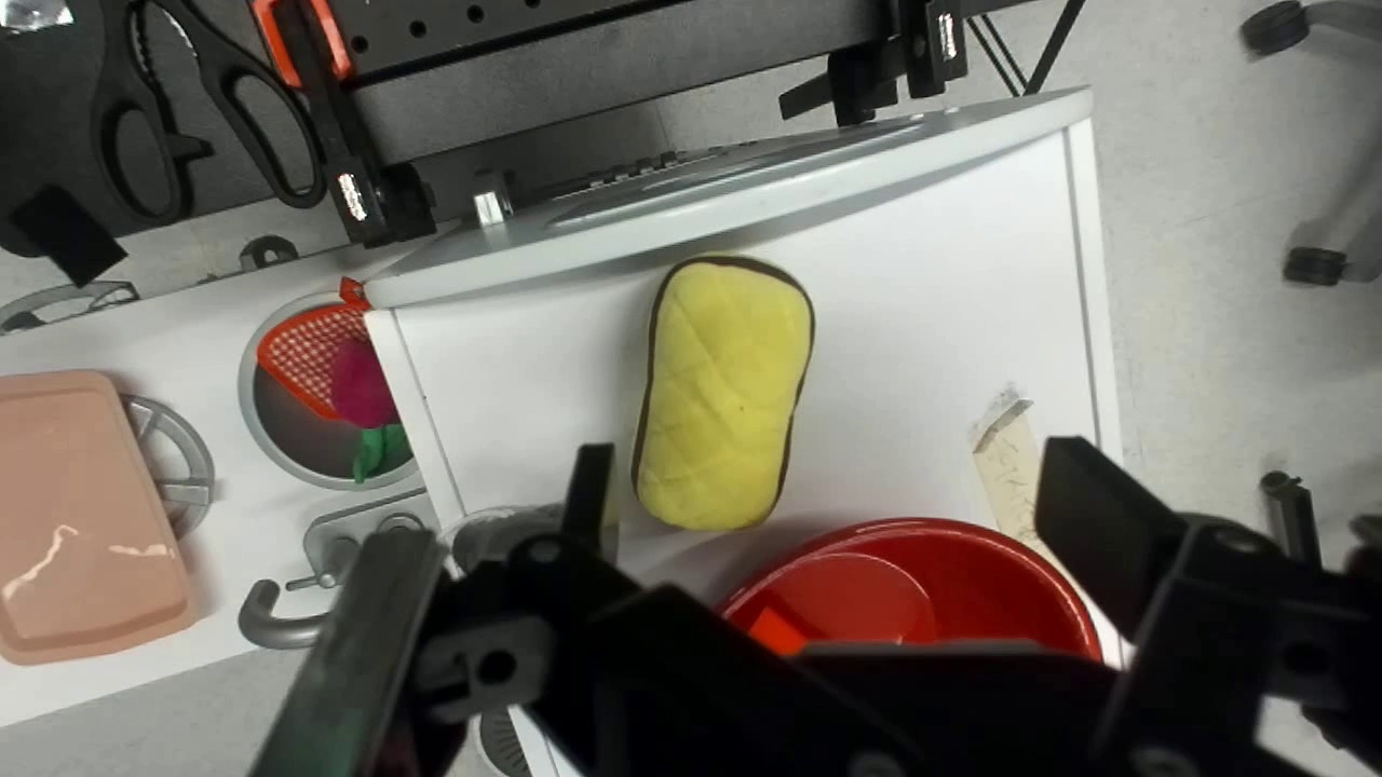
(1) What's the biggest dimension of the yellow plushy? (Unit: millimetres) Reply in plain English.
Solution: 86mm end to end.
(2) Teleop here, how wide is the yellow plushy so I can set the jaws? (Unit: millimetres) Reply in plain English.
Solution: I'd put it at 46mm.
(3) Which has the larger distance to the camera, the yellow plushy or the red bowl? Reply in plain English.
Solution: That would be the red bowl.
